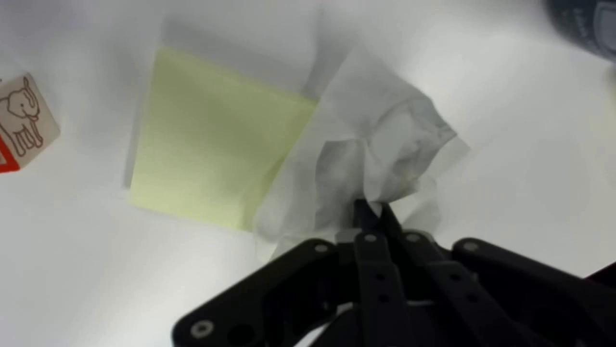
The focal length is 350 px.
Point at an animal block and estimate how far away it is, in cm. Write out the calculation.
Position in the image: (26, 115)
Edge pixels: (30, 73), (30, 162)
Apparent span = 162 - 73 = 89 px
Physical span ≈ 3.7 cm
Depth = focal length × physical span / apparent span = 350 × 3.7 / 89 = 14.6 cm
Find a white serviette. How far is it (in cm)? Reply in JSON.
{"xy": [399, 139], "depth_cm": 14.8}
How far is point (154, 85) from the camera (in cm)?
14.4
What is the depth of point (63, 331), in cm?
23.6
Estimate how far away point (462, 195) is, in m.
0.202
